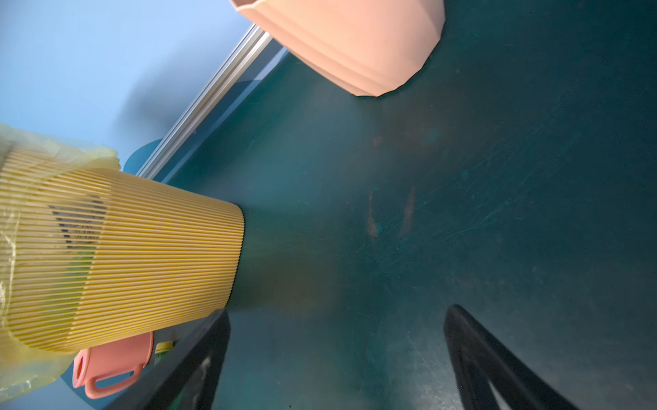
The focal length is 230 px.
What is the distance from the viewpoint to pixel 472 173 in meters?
0.23

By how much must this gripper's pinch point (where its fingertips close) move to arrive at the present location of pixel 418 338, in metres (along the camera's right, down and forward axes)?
(0.087, 0.087, 0.131)

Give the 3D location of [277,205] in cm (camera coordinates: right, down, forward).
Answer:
(-9.1, 2.7, 39.7)

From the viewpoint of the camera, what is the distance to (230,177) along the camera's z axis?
0.51 meters

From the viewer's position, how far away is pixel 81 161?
283 mm

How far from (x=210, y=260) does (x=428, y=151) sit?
0.36 metres

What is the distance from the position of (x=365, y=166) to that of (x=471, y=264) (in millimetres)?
156

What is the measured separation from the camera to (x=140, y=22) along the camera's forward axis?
389mm

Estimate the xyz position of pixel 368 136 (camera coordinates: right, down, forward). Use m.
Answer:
(0.051, -0.066, 0.314)

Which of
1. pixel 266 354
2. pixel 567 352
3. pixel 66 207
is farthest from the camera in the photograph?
pixel 266 354

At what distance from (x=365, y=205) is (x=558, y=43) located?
232 millimetres

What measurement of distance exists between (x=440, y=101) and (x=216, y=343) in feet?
0.94

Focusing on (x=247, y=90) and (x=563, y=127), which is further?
(x=247, y=90)

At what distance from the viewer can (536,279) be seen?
18.4 cm

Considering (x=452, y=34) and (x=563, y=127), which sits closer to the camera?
(x=563, y=127)

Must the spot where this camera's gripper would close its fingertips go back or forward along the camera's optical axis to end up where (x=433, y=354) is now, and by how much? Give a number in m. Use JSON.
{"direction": "forward", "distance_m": 0.120}

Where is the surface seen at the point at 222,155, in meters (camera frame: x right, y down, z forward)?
(-0.260, -0.074, 0.560)

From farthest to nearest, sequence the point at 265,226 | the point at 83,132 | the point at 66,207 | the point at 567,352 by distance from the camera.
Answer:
the point at 83,132, the point at 265,226, the point at 66,207, the point at 567,352

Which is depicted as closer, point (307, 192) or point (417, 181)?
point (417, 181)

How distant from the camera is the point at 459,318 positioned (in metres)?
0.09

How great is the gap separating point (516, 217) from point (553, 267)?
0.137ft

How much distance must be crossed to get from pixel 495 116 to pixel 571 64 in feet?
0.21

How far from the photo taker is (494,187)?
0.705 ft

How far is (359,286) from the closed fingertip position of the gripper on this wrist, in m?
0.19

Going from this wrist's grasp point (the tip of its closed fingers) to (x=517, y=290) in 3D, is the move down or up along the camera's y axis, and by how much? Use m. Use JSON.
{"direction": "down", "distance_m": 0.029}

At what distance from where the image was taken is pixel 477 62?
0.25 meters

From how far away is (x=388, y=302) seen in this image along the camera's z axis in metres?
0.25
